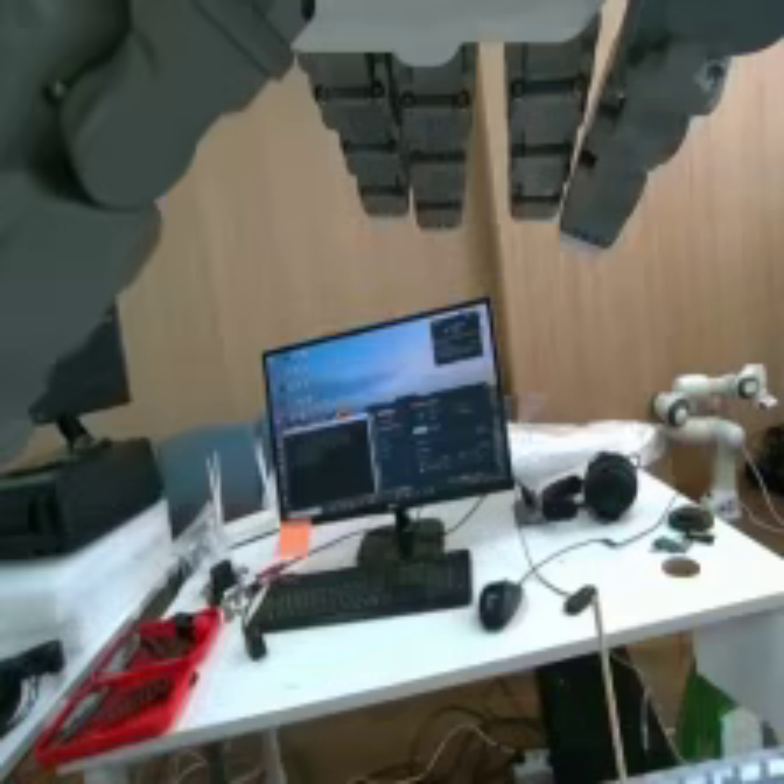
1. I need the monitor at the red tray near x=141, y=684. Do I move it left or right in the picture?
Left.
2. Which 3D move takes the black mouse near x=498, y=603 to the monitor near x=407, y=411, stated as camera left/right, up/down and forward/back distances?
14.5 cm to the left, then 23.2 cm up, then 28.9 cm forward.
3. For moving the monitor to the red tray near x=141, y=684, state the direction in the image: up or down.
Down.
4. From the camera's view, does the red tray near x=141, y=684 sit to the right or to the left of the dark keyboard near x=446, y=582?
Left.
